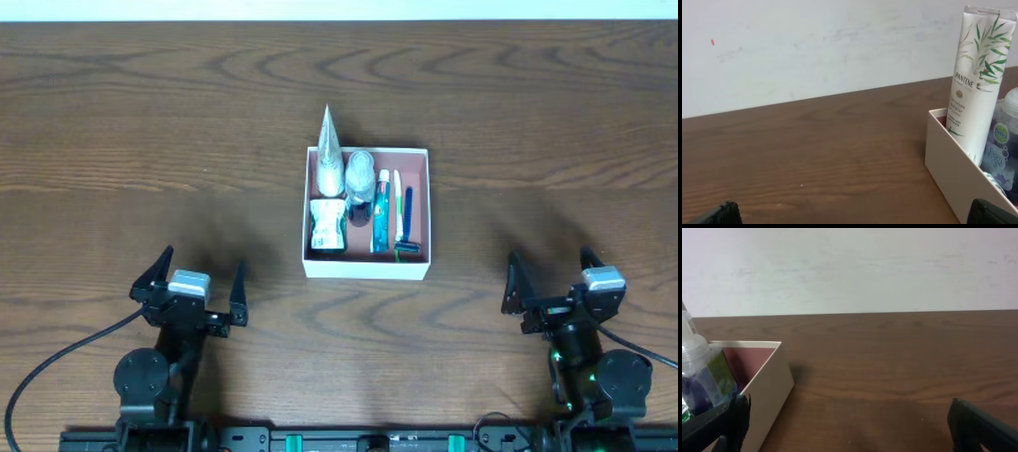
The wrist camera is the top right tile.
Q1. The leaf-printed tube located at (977, 76) sideways from the fingers: how far?
Options: right 129mm | left 129mm
A1. right 129mm

Q2. if the hand moves 200mm straight ahead, does it still fall short of the leaf-printed tube located at (977, 76)
Options: No | Yes
A2. No

